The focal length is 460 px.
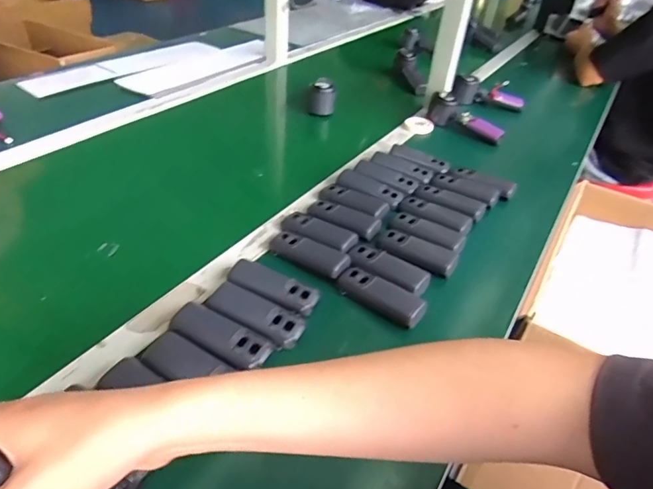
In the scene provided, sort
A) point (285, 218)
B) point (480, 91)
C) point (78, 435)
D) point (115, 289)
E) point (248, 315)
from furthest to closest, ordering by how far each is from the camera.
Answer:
point (480, 91)
point (115, 289)
point (285, 218)
point (248, 315)
point (78, 435)

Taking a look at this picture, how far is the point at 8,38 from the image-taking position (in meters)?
1.305

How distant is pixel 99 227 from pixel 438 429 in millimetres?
722

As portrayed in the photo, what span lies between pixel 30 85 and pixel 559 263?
111.1cm

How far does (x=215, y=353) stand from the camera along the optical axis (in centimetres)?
44.8

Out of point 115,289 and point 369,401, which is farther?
point 115,289

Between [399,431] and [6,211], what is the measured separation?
1177 millimetres

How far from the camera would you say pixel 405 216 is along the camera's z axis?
0.651m

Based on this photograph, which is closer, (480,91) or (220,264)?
(220,264)

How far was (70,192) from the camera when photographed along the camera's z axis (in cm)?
93.4

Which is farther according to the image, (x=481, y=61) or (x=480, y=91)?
(x=481, y=61)

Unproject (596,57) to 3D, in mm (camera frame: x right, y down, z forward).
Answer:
(750, -521, 1265)

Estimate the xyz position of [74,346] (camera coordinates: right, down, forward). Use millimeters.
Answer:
(-450, 182, 819)

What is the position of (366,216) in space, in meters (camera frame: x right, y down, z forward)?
(0.056, -0.039, 0.642)

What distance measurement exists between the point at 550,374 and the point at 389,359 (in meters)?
0.093

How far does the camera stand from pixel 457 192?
70.5 cm

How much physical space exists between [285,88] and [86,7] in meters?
0.907

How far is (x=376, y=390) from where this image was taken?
272 mm

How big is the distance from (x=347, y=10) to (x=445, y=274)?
50.18 inches

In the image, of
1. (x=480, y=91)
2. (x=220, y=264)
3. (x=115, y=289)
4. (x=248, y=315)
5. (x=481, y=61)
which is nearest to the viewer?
(x=248, y=315)

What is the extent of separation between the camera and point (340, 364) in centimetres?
28.8

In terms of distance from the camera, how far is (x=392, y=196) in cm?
69.1

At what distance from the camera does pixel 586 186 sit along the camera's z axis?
814mm
